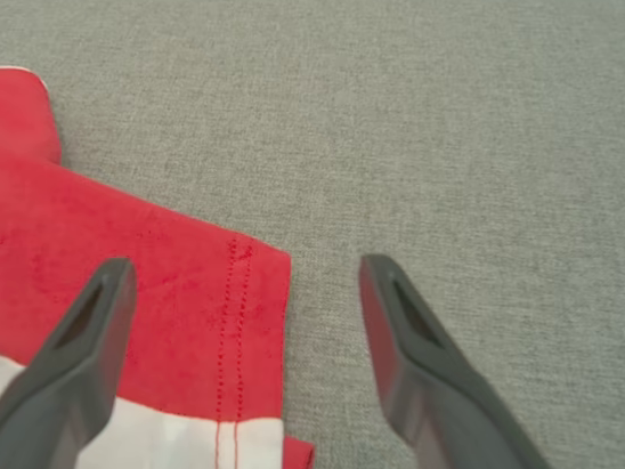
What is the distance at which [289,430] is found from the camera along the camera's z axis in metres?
0.157

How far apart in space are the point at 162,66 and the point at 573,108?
182 mm

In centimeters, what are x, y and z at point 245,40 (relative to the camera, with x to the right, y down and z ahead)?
(-3.3, -9.6, 27.6)

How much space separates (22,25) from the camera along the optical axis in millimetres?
281

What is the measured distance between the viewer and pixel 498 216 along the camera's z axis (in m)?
0.211

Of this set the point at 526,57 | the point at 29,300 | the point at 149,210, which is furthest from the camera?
the point at 526,57

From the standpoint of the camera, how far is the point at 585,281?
0.646ft

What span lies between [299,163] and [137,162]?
6.4 cm

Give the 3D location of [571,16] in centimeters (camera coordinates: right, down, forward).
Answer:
(13.2, -11.2, 30.9)

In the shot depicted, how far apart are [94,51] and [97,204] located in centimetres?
14.2

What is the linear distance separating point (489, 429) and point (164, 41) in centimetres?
25.2

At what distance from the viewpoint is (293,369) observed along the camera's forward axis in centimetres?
16.8

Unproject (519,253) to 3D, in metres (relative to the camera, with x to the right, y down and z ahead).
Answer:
(0.068, 0.006, 0.201)

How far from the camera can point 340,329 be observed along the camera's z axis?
178 millimetres

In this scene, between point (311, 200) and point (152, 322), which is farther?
point (311, 200)

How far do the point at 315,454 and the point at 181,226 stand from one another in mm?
74

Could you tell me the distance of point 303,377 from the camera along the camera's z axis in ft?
0.549

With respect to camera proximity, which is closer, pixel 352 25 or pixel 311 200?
pixel 311 200

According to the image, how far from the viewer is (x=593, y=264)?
0.201 m

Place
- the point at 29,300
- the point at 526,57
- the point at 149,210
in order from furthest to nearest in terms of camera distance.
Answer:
the point at 526,57 → the point at 149,210 → the point at 29,300

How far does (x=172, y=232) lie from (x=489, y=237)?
0.359 ft

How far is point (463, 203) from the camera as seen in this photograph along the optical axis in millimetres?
213

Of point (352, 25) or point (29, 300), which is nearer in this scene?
point (29, 300)
